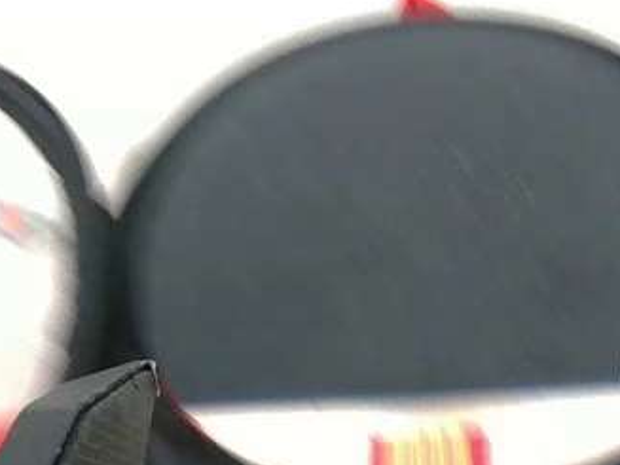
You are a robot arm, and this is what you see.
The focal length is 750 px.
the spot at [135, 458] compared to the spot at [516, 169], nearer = The spot at [135, 458]
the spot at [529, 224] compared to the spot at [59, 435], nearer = The spot at [59, 435]
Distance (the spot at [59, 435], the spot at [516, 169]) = 154mm
